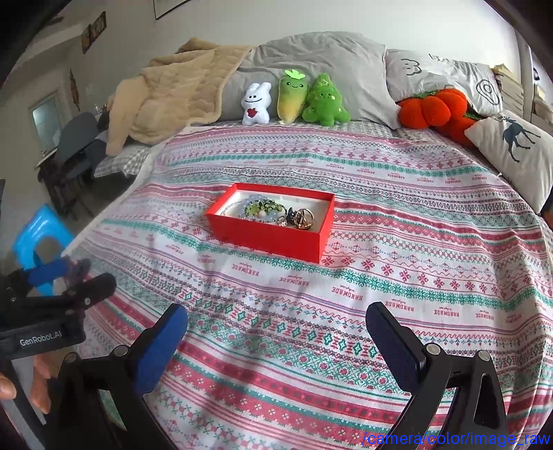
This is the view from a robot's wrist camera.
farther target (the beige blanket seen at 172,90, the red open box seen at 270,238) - The beige blanket.
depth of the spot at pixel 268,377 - 17.9 cm.
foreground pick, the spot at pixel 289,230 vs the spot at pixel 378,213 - The spot at pixel 289,230.
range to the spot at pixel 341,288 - 25.3 cm.
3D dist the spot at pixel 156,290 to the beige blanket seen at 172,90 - 105.9 cm.
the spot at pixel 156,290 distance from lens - 28.4 cm.
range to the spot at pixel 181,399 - 16.4 cm.
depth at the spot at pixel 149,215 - 39.1 cm.
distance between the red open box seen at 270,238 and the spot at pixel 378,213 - 19.0 cm.
